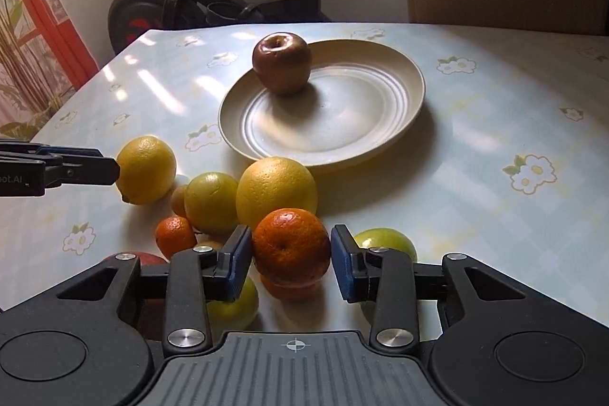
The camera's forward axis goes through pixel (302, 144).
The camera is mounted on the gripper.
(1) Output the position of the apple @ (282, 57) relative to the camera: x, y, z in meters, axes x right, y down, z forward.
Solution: (-0.009, -0.090, 0.339)
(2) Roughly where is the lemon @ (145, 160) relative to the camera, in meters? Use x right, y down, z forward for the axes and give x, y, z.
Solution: (-0.127, 0.009, 0.290)
